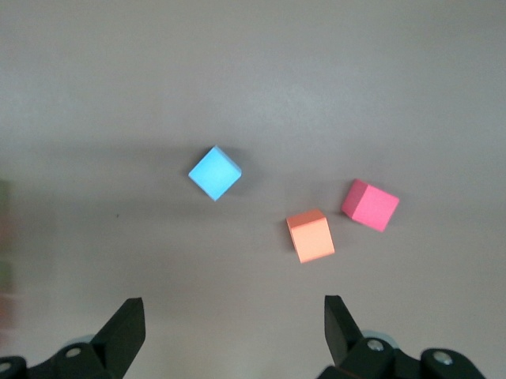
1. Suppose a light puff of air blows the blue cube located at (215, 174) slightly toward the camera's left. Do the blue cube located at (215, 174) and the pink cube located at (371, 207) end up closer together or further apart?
further apart
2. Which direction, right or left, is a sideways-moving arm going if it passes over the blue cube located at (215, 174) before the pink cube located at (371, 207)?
right
